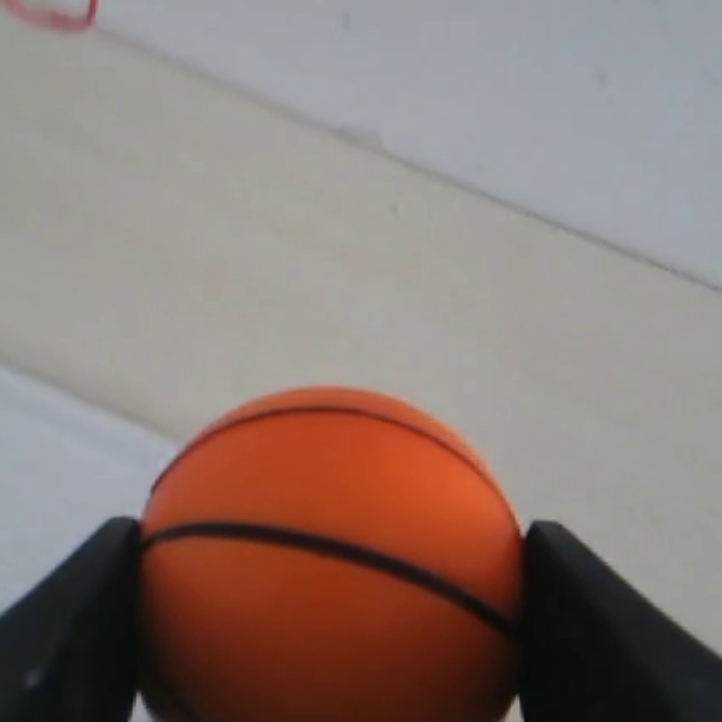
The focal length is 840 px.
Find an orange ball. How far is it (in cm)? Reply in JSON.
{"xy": [331, 581], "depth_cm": 9.6}
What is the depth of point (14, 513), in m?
0.325
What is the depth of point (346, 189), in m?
0.386
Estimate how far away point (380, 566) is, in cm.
9.7
